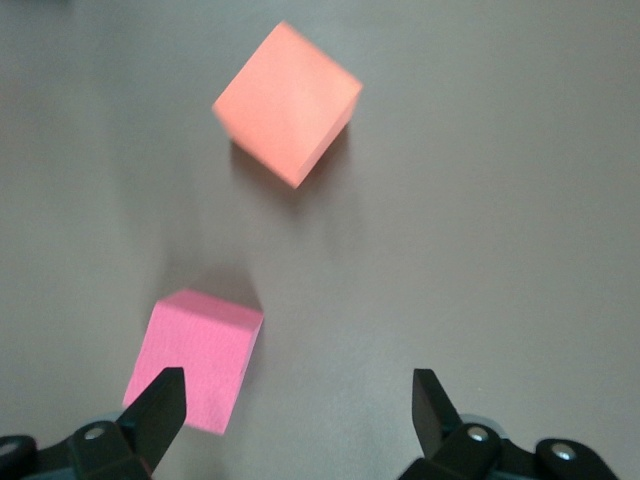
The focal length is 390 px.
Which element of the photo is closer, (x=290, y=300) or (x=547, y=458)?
(x=547, y=458)

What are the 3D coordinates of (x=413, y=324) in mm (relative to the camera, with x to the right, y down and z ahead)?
(66, 58, 281)

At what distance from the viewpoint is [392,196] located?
0.280m

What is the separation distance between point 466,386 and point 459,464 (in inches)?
8.46

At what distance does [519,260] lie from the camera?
28.6 cm

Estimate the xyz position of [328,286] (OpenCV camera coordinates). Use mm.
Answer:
(4, 30, 277)

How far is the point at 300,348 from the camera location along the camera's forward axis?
27.6 cm

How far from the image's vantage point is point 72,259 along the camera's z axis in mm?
267

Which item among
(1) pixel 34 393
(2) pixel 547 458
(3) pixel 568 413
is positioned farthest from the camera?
(3) pixel 568 413

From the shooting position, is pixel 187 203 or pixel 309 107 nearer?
pixel 309 107

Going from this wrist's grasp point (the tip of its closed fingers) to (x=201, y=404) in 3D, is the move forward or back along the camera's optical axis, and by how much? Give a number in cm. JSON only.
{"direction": "forward", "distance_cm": 5.7}

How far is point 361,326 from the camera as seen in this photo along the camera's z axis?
0.279 m

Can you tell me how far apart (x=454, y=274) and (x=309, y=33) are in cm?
20.3

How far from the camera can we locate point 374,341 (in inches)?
11.00

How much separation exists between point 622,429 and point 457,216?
0.674ft

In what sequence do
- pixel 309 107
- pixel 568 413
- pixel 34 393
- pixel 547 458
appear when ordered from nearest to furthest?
pixel 547 458
pixel 309 107
pixel 34 393
pixel 568 413

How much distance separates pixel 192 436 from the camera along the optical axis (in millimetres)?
273

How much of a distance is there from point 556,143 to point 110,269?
33.6cm

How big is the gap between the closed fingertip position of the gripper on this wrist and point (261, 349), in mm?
116

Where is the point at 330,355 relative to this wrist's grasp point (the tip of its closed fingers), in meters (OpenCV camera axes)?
(0.016, 0.017, 0.113)

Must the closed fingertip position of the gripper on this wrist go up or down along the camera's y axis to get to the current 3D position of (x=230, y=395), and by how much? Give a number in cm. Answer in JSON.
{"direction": "down", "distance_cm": 2.5}

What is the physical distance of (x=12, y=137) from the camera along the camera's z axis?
265mm

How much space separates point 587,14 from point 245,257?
1.023 ft

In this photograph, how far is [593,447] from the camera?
290 millimetres

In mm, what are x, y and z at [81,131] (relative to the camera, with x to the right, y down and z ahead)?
(-168, -78, 267)

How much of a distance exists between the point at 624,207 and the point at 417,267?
0.166 m

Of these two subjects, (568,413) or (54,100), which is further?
(568,413)
